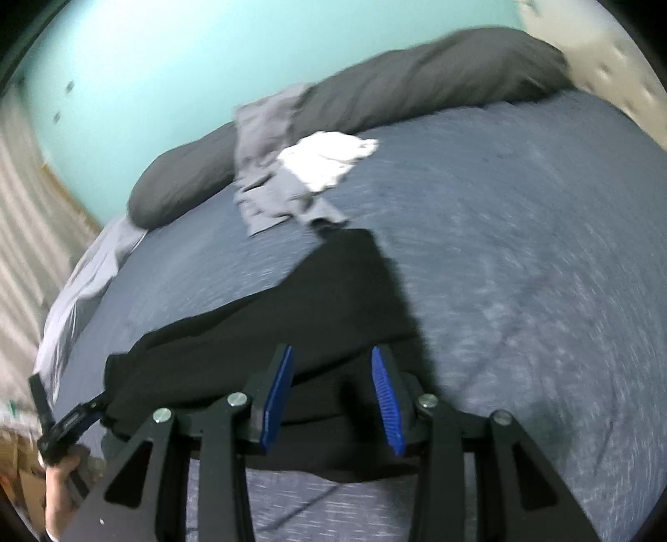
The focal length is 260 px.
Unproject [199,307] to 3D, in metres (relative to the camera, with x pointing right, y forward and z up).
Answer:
(-0.215, 0.376, -0.034)

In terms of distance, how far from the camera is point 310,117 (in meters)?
0.618

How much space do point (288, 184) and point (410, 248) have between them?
26.0cm

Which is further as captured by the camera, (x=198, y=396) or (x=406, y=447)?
(x=198, y=396)

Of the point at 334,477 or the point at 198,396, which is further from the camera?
the point at 198,396

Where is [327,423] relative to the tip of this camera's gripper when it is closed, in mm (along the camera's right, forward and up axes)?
(-5, 28, -56)

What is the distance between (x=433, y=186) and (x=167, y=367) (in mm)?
432

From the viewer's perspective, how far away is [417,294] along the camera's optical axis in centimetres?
24.1

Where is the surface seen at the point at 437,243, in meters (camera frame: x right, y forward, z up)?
(0.120, 0.273, 0.049)

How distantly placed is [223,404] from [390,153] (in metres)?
0.550

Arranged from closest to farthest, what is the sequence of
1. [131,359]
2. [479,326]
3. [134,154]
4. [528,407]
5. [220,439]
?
[220,439], [528,407], [479,326], [131,359], [134,154]

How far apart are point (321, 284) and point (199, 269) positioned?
1.169 ft

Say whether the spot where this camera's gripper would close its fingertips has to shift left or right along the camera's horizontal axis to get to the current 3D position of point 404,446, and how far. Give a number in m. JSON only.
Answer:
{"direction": "right", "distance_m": 0.019}

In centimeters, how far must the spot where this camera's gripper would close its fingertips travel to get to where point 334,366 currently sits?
5.0

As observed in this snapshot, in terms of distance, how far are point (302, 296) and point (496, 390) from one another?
7.10 inches

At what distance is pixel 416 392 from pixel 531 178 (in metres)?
0.380

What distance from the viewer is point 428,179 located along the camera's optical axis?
14.34 inches

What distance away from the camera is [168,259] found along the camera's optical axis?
0.610 meters

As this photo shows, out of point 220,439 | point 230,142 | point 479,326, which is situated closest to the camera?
point 220,439

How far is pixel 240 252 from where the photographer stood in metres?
0.432

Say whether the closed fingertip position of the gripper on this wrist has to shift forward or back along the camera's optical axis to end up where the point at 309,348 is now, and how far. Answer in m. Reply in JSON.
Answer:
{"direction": "forward", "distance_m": 0.057}

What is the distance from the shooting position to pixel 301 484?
162mm

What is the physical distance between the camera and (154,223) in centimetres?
85.6

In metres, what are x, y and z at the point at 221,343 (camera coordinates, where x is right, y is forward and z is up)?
(-0.111, 0.234, -0.056)

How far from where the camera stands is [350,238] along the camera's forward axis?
242 millimetres

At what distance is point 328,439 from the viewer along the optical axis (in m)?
0.151

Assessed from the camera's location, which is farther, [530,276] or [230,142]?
[230,142]
